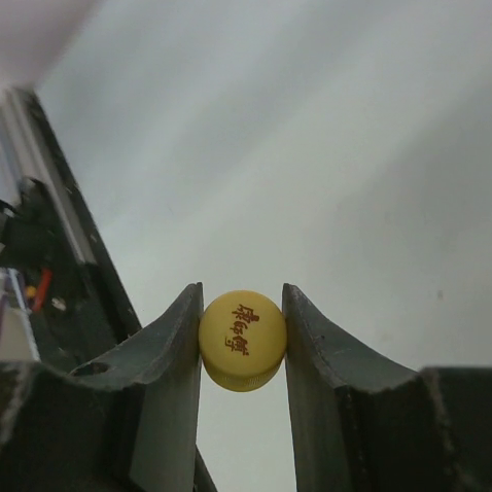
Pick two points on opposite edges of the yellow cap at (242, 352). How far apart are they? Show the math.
True span ≈ 3.1 cm
Opposite edges: (242, 290), (242, 391)
Span in pixels = 391 − 290 = 101 px
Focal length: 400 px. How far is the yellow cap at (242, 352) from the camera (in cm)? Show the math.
Distance from the camera = focal length × true span ÷ span in pixels = 400 × 3.1 ÷ 101 = 12.3 cm
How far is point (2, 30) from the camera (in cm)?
57.6
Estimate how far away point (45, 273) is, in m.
0.49
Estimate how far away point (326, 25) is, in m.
0.37
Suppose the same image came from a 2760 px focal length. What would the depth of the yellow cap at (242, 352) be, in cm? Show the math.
Distance from the camera = focal length × true span ÷ span in pixels = 2760 × 3.1 ÷ 101 = 84.7 cm
